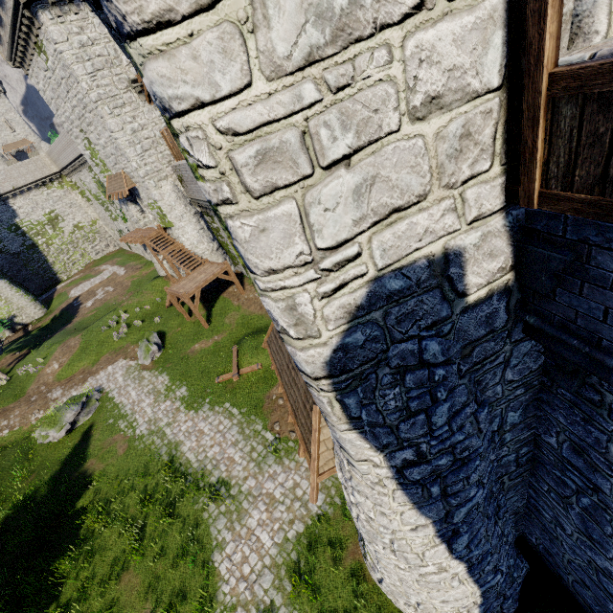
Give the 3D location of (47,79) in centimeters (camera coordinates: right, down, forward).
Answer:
(-1878, -1649, 2222)

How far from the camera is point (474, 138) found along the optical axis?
257cm

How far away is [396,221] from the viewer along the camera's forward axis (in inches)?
106

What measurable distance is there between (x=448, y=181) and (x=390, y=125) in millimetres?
766

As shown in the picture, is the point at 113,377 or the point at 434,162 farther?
the point at 113,377

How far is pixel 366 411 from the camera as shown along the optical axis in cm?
368

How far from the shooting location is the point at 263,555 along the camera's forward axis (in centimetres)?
1027

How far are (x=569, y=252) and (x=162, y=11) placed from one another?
11.9ft

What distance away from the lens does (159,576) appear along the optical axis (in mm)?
10867

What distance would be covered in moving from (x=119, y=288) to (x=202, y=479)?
32.1 meters

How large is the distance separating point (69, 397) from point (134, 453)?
869 cm

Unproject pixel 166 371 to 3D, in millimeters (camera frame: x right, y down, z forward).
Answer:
(-9407, 4334, 20547)

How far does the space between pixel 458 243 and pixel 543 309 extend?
1.44 metres

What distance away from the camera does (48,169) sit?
145 ft

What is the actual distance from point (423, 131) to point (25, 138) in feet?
316

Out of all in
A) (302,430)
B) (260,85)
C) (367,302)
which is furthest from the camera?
(302,430)

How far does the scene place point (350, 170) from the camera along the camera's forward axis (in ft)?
7.76

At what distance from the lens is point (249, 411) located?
50.6 feet

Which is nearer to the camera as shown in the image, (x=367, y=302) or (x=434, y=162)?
(x=434, y=162)

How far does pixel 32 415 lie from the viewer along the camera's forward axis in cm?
2191

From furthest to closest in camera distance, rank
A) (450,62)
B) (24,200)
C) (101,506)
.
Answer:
1. (24,200)
2. (101,506)
3. (450,62)

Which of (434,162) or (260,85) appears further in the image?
(434,162)

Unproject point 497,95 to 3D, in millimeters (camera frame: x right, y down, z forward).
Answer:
(1533, -1694, 2459)
